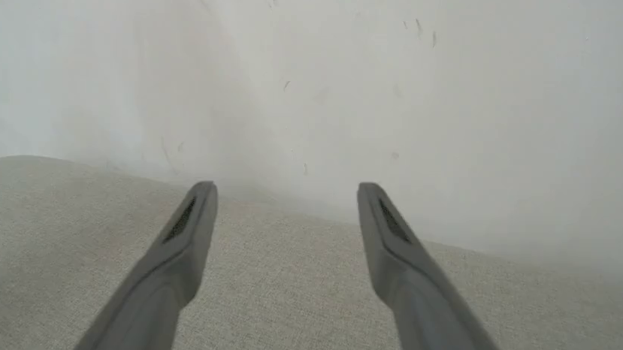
[request] the camera and the point at (598,234) more than 23 cm apart?
[reply] Yep.
[request] How far off is the point at (470,333) from whoever took this picture, in centimeters? A rough figure will do.
[reply] 7 cm or so.
[request] Depth of the point at (76,220) from the viewer, in centimeters? A rough figure will do.
[reply] The depth is 41 cm.
[request] Tell me the distance between the point at (470,333) and the point at (598,234). (in centimeters) A rough figure will do.
[reply] Just about 51 cm.
